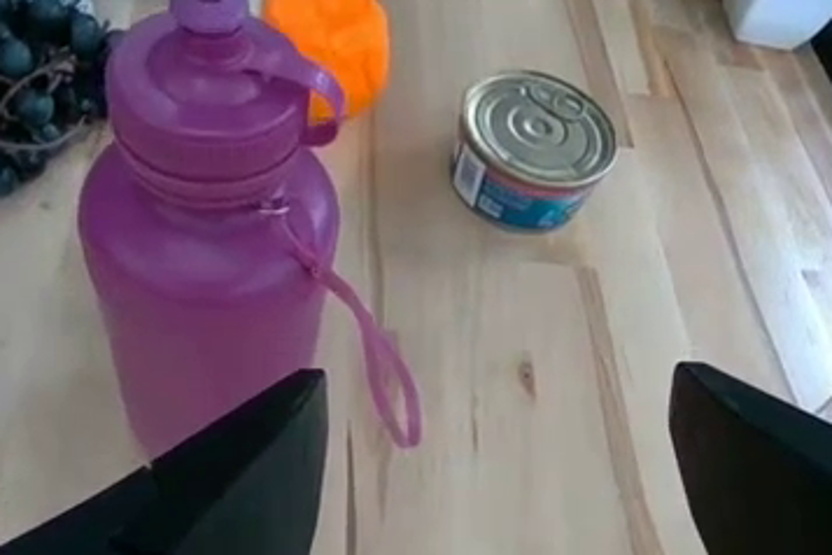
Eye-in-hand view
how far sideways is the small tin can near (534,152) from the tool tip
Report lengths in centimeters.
3.5 cm to the right
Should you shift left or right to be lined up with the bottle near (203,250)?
left
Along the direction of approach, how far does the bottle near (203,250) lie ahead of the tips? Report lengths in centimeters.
approx. 8.9 cm
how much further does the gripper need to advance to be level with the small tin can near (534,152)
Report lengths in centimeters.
approx. 29.2 cm
